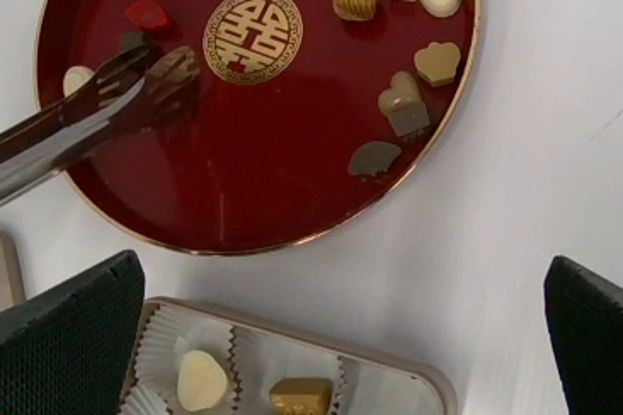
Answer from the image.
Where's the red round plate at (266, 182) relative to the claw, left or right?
left

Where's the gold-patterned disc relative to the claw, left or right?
left

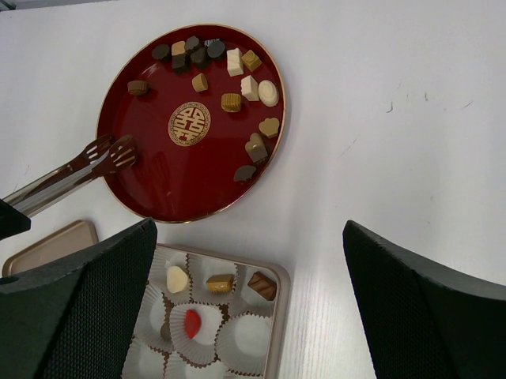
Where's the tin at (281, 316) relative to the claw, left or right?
right

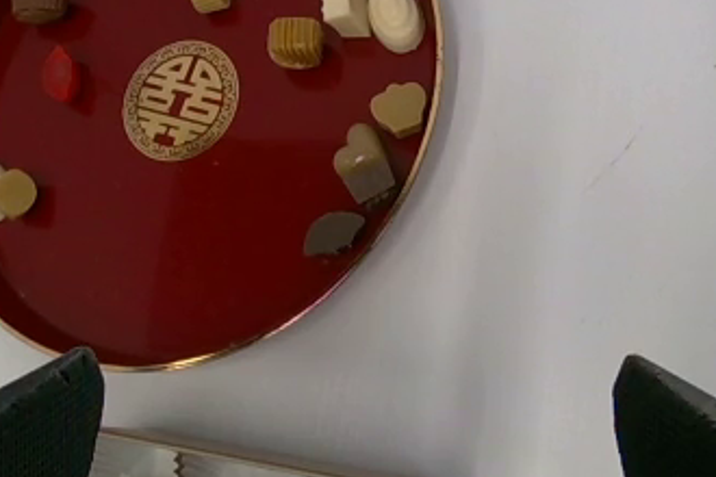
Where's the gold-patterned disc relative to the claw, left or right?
left

